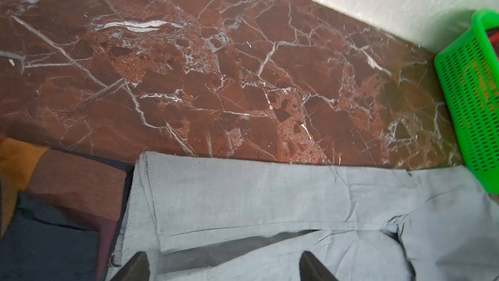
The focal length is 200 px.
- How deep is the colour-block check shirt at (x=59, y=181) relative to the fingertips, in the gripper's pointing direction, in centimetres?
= 10.6
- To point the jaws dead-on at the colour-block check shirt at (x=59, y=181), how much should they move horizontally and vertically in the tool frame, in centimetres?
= 16.0 to the left, 3.0 down
